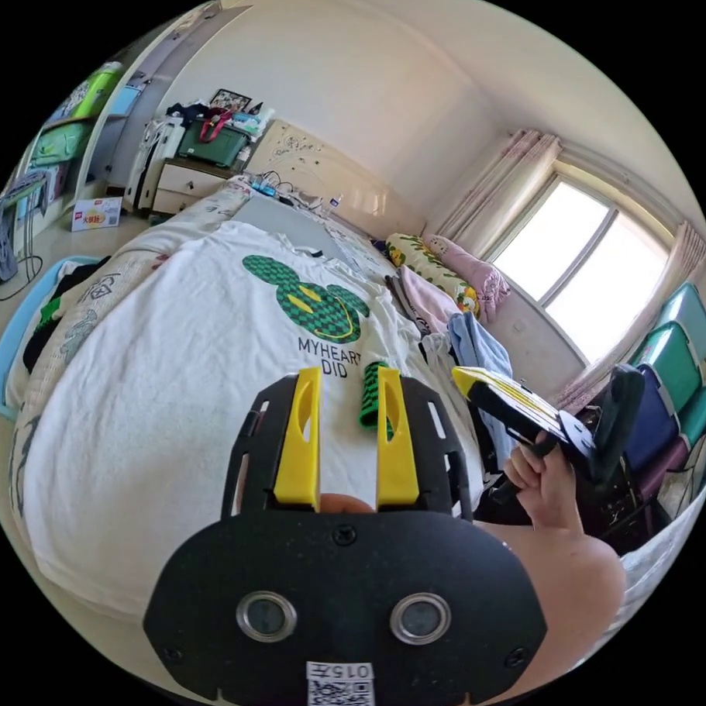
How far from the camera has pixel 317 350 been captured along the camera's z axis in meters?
0.304

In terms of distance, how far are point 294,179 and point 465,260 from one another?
1.626 m

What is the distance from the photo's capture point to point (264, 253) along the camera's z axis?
0.440 metres

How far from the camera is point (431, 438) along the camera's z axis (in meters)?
0.077

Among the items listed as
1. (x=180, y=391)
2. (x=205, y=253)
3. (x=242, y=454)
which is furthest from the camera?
(x=205, y=253)

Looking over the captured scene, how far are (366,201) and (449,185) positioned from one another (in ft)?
3.528

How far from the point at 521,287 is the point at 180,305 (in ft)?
7.332

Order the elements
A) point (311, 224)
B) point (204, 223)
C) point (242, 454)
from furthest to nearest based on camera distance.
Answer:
point (311, 224)
point (204, 223)
point (242, 454)

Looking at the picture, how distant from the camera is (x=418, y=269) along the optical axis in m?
1.490

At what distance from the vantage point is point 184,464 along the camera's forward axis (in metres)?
0.113

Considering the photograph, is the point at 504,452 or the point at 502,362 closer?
the point at 504,452

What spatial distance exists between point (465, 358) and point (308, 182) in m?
2.081

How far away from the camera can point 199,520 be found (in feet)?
0.305

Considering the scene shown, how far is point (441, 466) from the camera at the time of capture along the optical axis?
0.216 feet

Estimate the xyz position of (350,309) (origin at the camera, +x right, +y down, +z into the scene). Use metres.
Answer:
(-0.005, -0.092, 0.458)

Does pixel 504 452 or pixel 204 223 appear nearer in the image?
pixel 504 452

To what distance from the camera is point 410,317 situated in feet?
2.436

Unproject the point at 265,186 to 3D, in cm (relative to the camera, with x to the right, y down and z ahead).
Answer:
(-60.9, -118.0, 120.5)

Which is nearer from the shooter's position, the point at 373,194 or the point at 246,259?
the point at 246,259

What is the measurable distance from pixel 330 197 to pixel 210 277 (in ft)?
5.567

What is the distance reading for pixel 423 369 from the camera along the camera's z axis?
1.527 feet

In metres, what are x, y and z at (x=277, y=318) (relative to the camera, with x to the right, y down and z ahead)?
(-0.110, -0.051, 0.302)

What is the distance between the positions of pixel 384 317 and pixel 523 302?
1654mm
